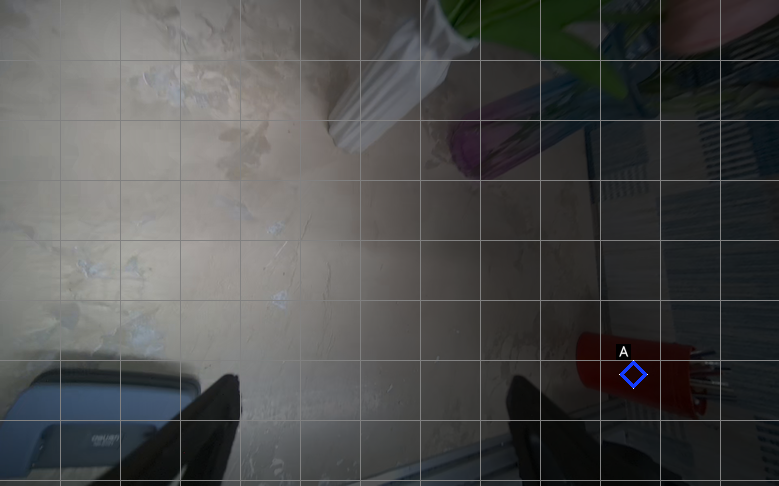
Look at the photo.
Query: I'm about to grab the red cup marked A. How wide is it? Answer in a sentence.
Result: Side to side, the width of the red cup marked A is about 10.7 cm.
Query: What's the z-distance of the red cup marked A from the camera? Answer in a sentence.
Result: The camera sees the red cup marked A at a depth of 48.4 cm.
